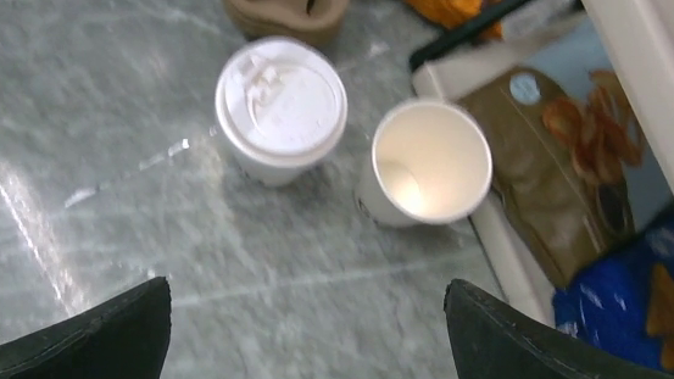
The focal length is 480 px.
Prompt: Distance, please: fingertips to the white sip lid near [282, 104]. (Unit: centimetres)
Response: roughly 20 cm

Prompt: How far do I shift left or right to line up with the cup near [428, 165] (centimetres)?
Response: Around 9 cm right.

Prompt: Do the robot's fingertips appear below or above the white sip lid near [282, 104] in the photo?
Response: The robot's fingertips appear below the white sip lid near [282, 104] in the photo.

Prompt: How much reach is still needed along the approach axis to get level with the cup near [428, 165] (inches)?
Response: 9 in or so.

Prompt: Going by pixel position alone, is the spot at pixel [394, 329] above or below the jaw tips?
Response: The spot at pixel [394, 329] appears below the jaw tips in the image.

